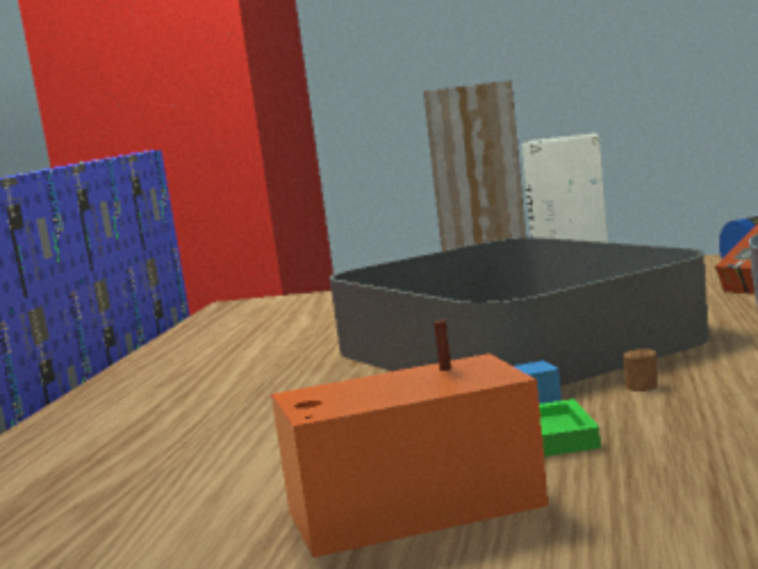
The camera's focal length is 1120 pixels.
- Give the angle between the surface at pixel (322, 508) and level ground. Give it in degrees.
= 90
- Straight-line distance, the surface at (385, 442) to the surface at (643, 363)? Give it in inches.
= 12.2
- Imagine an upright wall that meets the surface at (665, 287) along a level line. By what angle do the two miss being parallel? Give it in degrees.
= 0
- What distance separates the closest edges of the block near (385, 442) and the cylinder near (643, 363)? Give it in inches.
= 7.2
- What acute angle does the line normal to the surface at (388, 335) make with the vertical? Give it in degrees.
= 90
